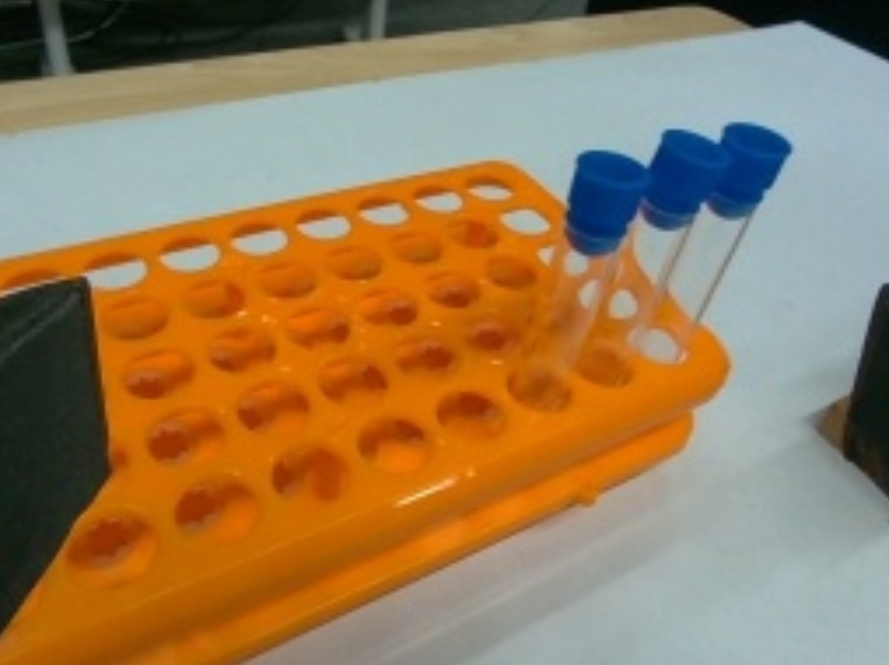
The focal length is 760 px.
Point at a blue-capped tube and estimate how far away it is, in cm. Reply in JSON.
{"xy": [607, 190], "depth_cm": 16.0}
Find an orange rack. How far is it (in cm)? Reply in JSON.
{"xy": [334, 456], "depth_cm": 18.2}
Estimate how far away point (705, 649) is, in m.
0.205
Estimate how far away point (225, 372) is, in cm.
19.8
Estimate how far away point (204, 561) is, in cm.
15.8
